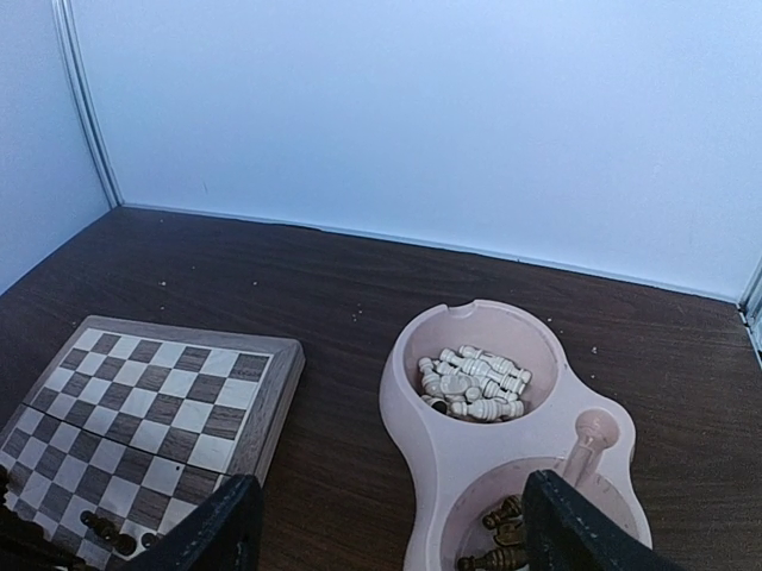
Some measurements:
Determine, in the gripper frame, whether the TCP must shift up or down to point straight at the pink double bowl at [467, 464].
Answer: The gripper should go down.
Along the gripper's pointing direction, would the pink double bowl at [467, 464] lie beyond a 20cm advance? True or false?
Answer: False
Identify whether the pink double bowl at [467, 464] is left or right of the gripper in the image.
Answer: Looks like right.
